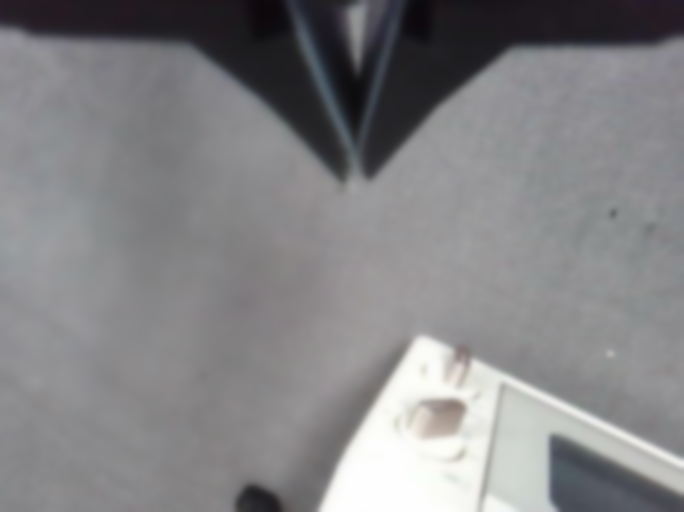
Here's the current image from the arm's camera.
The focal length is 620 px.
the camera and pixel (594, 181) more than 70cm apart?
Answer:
No
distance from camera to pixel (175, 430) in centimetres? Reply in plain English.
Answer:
Its depth is about 56.9cm.
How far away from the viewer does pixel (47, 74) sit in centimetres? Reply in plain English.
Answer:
Maybe 53.7cm.
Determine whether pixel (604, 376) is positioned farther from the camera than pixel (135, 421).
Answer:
No
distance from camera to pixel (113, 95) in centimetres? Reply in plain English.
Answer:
Approximately 52.0cm.
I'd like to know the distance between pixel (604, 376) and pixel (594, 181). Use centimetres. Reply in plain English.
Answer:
The distance is about 13.6cm.
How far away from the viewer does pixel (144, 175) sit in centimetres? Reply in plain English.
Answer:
The depth is 52.5cm.
